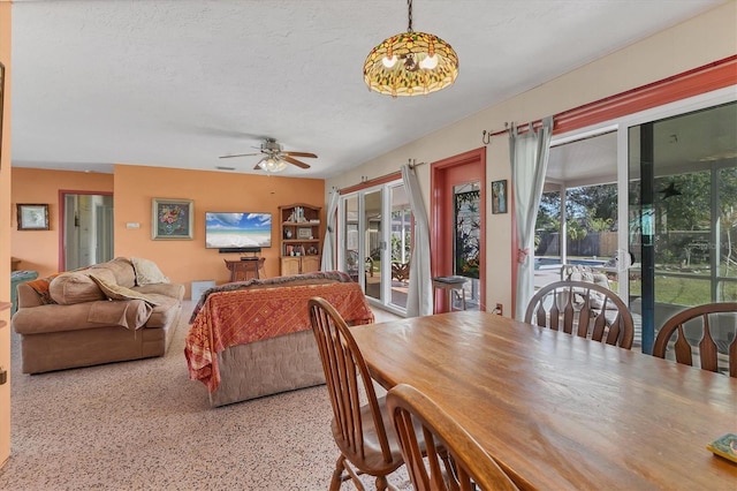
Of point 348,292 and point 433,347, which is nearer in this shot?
point 433,347

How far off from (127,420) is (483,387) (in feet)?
7.61

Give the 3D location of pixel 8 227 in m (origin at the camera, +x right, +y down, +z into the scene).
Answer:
(-1.87, -0.09, 1.73)

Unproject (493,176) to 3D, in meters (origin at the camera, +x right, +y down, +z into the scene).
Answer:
(1.25, -0.68, 3.33)

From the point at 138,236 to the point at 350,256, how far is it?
3901mm

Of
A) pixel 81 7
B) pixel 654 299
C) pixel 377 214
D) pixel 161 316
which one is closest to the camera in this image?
pixel 81 7

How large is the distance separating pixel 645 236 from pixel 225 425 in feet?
10.1

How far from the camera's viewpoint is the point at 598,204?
3.14 metres

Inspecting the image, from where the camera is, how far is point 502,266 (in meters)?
3.26

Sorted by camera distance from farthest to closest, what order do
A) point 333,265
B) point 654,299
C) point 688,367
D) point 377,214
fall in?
point 333,265 → point 377,214 → point 654,299 → point 688,367

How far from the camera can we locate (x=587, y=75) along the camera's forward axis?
8.32 ft

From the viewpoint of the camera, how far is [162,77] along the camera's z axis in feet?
9.02

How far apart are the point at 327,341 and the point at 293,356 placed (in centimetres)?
152

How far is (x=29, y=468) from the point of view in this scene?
1.68 m

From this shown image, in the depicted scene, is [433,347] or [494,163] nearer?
[433,347]

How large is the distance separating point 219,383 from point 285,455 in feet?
2.39

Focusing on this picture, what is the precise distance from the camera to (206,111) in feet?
11.4

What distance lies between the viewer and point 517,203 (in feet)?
9.84

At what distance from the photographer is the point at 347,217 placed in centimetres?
679

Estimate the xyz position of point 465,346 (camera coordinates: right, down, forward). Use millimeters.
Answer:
(401, 416, 1373)

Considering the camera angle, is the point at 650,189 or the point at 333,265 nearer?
the point at 650,189

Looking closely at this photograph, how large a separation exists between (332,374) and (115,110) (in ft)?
12.7

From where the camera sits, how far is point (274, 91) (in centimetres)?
302
